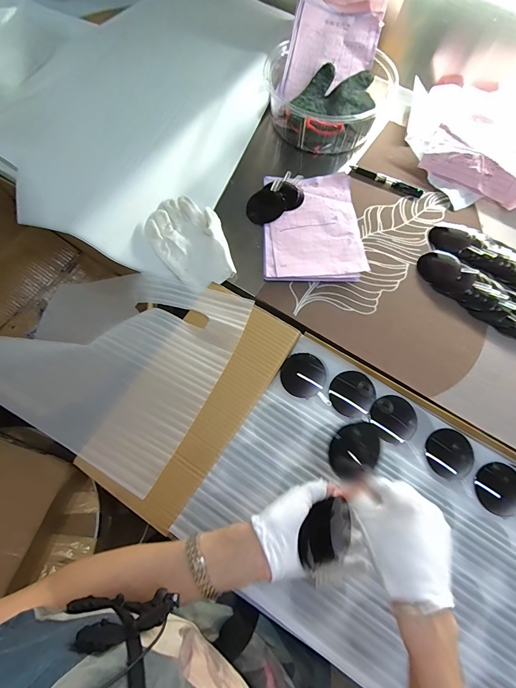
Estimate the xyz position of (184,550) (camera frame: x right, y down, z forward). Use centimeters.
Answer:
(-7.4, 20.7, 33.6)

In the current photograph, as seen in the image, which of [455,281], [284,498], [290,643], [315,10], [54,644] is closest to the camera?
[54,644]

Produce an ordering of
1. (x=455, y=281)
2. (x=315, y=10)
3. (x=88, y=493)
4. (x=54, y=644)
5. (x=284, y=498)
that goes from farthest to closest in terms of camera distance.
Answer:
(x=88, y=493) → (x=315, y=10) → (x=455, y=281) → (x=284, y=498) → (x=54, y=644)

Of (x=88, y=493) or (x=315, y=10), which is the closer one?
(x=315, y=10)

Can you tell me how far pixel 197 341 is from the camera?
47.6 cm

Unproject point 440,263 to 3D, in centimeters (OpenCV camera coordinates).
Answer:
(29.1, -12.8, 53.5)

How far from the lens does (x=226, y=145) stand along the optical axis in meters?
0.611

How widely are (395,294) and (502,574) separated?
0.388m

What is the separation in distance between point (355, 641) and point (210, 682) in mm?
244

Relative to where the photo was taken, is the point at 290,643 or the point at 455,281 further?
the point at 455,281

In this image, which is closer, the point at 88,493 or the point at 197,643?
the point at 197,643

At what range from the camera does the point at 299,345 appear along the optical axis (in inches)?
19.30

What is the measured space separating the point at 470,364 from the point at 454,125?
43.2 cm

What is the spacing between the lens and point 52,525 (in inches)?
29.74

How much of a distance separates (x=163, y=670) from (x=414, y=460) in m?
0.360

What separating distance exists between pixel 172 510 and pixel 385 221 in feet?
1.807

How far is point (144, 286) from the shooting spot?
52.0cm

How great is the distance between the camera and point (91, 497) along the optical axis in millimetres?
785

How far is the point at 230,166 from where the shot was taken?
60.9 centimetres

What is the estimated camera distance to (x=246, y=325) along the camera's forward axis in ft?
1.587

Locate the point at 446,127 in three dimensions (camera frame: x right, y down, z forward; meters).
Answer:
(0.336, -0.387, 0.600)

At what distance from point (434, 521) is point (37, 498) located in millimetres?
780

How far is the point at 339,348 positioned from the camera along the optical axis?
492 mm
